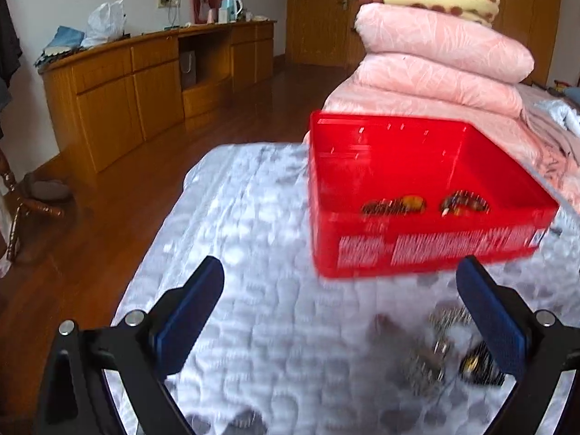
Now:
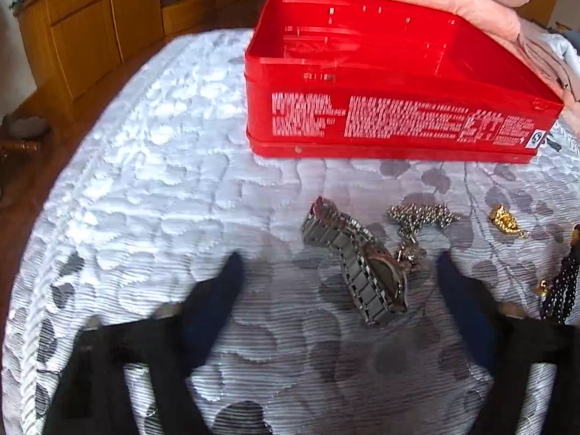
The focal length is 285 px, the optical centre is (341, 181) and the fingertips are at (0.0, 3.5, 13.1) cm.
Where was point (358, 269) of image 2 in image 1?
[410, 362]
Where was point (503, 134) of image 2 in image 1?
[510, 240]
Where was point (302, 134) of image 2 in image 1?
[359, 265]
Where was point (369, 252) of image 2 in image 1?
[417, 350]
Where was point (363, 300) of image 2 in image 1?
[414, 381]
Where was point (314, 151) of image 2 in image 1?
[368, 274]
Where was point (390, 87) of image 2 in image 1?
[426, 226]
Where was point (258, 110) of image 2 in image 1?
[325, 249]
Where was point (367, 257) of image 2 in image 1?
[416, 353]
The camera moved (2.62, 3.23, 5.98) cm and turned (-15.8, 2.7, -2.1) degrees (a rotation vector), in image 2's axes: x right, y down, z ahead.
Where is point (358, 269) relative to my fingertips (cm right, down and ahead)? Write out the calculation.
In image 1: (410, 362)
Lens distortion: too large to triangulate
Depth by eye ~ 12.4 cm
Right of the camera = (x - centre x) * depth / focal length = (358 - 341) * 12.4 / 285 = 0.7 cm
Down from the camera = (y - centre y) * depth / focal length = (269 - 181) * 12.4 / 285 = 3.8 cm
From the fingertips = (right, down, depth) - fingertips = (0.7, 3.8, 12.4) - (0.0, 3.5, 13.1) = (0.7, 0.3, -0.7) cm
Between the fingers? yes
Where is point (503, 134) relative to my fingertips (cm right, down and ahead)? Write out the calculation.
In image 1: (510, 240)
Lens distortion: too large to triangulate
Depth by eye ~ 18.8 cm
Right of the camera ~ 12.3 cm
Down from the camera ~ -3.6 cm
From the fingertips = (right, down, depth) - fingertips = (12.3, -3.6, 18.8) - (0.0, 3.5, 13.1) = (12.3, -7.1, 5.7) cm
Between the fingers? no
